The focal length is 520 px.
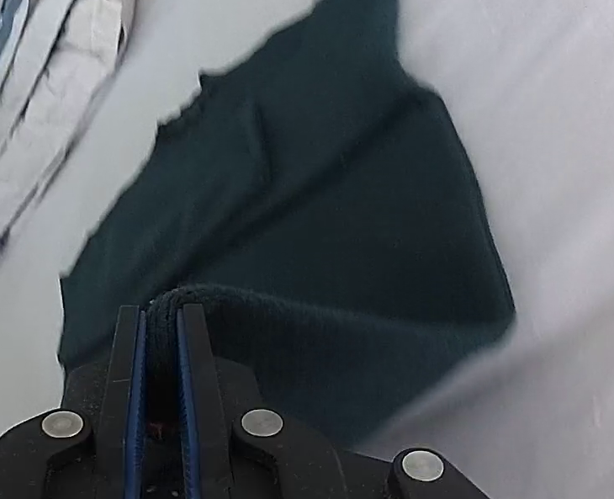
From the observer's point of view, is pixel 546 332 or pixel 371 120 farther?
pixel 371 120

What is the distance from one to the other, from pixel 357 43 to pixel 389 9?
0.04 meters

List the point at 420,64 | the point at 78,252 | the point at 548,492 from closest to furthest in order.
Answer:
the point at 548,492 < the point at 420,64 < the point at 78,252

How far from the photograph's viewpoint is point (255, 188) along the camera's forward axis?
41.7 centimetres

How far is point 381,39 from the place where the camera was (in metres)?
0.37

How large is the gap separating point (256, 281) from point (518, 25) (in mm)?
257

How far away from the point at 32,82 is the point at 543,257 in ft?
3.20

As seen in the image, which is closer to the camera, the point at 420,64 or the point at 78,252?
the point at 420,64

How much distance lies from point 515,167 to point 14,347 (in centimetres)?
80.9

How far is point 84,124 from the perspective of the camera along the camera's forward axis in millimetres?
927

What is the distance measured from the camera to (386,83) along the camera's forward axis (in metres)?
0.35

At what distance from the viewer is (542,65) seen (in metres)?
0.28

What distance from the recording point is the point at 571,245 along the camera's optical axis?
0.792 feet

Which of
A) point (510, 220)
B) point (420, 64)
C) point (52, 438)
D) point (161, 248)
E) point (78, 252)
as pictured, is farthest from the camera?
point (78, 252)

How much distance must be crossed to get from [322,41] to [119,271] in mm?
324

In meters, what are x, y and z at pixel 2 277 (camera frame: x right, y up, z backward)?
(-0.655, -0.071, -1.005)

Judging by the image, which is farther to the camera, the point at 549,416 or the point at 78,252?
the point at 78,252

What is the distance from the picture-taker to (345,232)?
34.0 centimetres

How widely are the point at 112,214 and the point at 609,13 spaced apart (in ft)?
1.92

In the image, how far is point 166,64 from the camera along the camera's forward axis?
74.0 centimetres

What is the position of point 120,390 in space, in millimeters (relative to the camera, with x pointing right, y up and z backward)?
(-32, -25, -86)

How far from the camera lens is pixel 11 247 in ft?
3.44

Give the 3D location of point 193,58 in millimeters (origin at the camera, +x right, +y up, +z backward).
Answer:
(-149, 261, -672)
